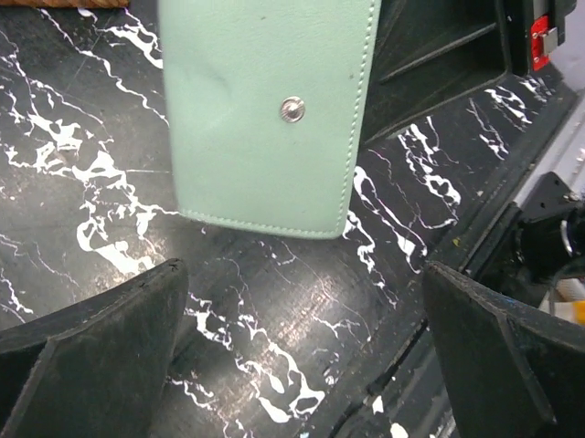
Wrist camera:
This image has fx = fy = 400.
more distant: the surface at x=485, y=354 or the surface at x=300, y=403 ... The surface at x=300, y=403
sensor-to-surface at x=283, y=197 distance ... 15.1cm
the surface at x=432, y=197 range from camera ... 37.9cm
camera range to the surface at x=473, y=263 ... 37.4cm
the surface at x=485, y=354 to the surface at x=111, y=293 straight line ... 9.9cm
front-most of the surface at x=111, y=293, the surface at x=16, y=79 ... The surface at x=111, y=293
